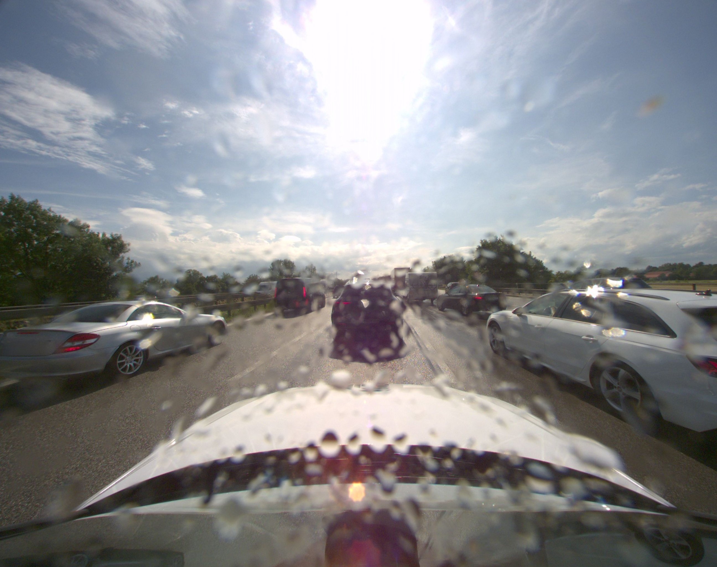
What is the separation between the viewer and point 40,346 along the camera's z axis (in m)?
3.63

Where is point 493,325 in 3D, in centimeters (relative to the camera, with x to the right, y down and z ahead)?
(288, 95, 593)

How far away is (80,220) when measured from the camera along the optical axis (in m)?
26.3

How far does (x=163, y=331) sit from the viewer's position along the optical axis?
5250mm

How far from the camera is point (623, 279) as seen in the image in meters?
10.9

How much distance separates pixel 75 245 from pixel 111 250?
23.8 ft

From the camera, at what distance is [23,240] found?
71.8ft

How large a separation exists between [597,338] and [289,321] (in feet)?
33.1

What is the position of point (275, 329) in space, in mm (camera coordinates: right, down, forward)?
(-3123, 1644, 9504)

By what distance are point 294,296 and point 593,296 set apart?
1255cm

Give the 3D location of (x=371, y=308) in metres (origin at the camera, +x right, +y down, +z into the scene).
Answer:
(0.20, 0.62, 6.42)

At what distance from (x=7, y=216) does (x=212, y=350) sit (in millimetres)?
31407

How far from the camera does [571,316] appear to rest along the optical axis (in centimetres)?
380

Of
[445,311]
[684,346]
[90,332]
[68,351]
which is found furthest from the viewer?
[445,311]

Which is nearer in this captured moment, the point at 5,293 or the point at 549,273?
the point at 5,293

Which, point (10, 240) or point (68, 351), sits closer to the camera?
point (68, 351)

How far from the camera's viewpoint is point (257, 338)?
791 centimetres

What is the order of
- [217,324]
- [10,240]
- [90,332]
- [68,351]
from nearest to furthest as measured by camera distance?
[68,351] → [90,332] → [217,324] → [10,240]

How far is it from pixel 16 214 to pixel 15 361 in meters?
32.2

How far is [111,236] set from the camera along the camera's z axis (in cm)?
3322

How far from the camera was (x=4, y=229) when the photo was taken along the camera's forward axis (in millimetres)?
24219

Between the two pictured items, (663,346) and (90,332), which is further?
(90,332)

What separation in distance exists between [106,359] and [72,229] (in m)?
31.7
